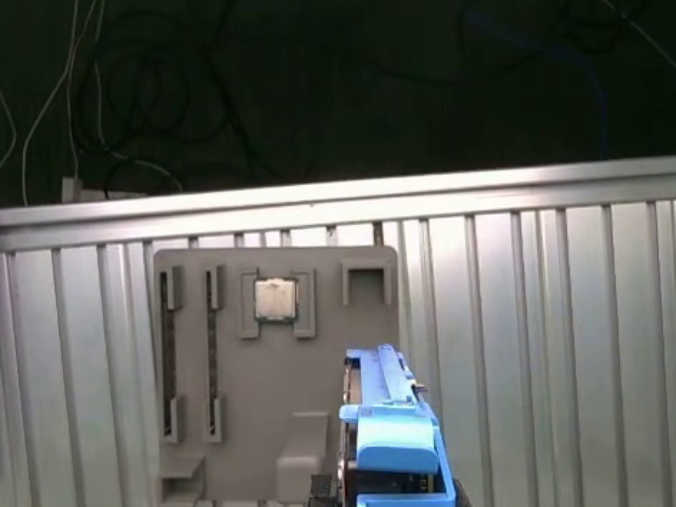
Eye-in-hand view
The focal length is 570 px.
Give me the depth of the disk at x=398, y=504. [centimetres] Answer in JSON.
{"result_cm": 11.1}
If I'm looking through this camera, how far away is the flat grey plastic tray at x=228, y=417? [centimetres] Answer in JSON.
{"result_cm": 48.3}
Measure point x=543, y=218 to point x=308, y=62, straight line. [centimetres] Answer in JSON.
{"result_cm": 98.3}
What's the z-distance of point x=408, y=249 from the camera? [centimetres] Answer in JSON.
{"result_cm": 49.2}
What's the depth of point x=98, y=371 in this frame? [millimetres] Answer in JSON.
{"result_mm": 494}
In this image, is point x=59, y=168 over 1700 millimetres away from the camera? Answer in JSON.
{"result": false}
